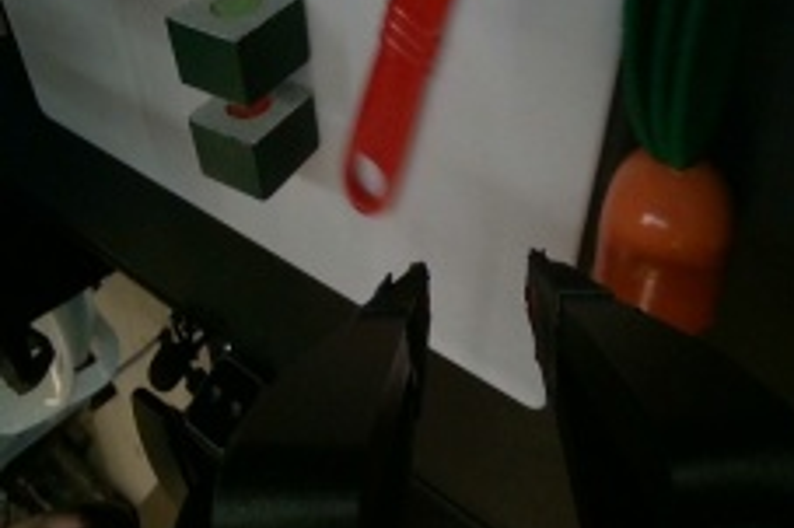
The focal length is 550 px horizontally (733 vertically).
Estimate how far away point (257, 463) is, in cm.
7.2
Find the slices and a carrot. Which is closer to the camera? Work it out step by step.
Slices: at (239, 29), depth ≈ 18.3 cm
Carrot: at (659, 232), depth ≈ 15.1 cm
Depths: 15.1 < 18.3
Closer: carrot
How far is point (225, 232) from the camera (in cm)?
31.5
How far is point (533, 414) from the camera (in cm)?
25.1
